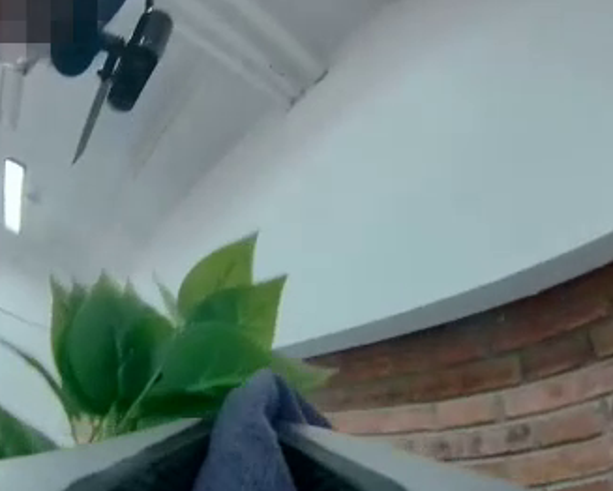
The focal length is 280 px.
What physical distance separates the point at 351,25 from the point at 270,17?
0.43m

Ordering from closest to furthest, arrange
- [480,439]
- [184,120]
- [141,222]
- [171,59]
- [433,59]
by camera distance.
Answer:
1. [480,439]
2. [433,59]
3. [171,59]
4. [184,120]
5. [141,222]

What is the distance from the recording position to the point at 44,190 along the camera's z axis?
6.129 ft

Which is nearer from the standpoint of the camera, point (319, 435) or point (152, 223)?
point (319, 435)

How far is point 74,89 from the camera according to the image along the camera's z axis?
135.8 cm

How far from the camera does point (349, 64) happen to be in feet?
4.06

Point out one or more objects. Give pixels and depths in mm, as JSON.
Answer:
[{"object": "soft dark-blue cloth", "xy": [252, 448], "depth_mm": 74}]

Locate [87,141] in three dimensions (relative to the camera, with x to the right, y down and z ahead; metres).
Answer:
(-1.595, -0.845, 1.681)

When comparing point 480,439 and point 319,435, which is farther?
point 480,439

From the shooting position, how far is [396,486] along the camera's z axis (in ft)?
0.18

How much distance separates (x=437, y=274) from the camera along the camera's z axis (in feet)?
1.62

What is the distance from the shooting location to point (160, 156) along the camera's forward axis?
1.90m

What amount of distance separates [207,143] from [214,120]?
184 millimetres

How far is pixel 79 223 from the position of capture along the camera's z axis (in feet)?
7.36

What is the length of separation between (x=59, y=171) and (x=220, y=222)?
1.77m

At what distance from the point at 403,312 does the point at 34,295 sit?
3395mm

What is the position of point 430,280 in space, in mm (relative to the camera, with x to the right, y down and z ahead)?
(221, 58, 498)

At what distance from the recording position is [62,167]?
1.76 m
